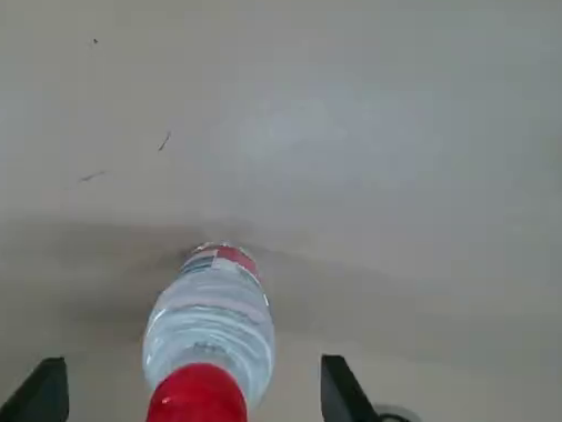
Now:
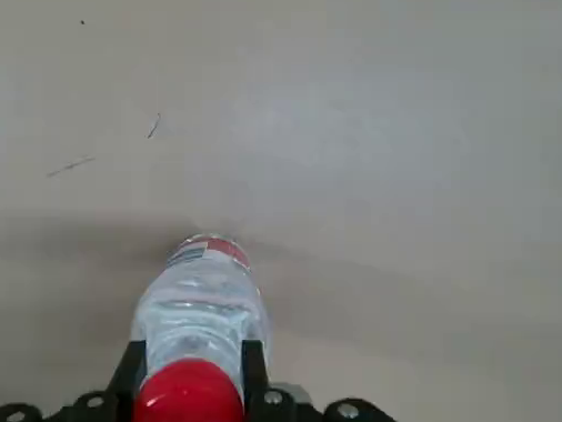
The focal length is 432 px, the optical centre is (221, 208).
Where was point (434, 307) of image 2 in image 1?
[433, 306]
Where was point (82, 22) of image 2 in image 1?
[95, 41]
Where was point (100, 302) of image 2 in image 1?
[115, 306]
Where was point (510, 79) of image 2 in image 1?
[502, 89]
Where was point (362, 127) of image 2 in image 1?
[362, 136]
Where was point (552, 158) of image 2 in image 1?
[543, 163]
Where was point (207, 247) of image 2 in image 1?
[216, 255]
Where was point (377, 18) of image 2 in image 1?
[375, 33]
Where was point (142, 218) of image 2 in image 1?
[154, 225]
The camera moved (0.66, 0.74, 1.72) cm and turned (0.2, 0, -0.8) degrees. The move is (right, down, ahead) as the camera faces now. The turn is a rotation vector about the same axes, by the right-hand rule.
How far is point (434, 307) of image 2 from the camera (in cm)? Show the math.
Same point in image 1: (433, 306)
Lens distortion: small
With the camera's turn undone = (433, 306) rotated by (-0.2, 0, 0.8) degrees = (432, 311)
Disparity in y = 311 - 307 = 4 px, too small to triangulate
Depth by eye ≈ 32.8 cm
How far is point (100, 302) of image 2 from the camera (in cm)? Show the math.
Same point in image 1: (115, 306)
Lens distortion: small
With the camera's turn undone = (115, 306) rotated by (-0.2, 0, 0.8) degrees = (114, 306)
Disparity in x = 114 - 100 = 14 px
Pixels from centre = 114 - 221 = -107 px
Depth = (focal length × move right - pixels from centre × move ahead) / disparity = (432 × 0.66 - (-107) × 1.72) / 14 = (285.12 - (-184.04)) / 14 = 469.16 / 14 = 33.5 cm
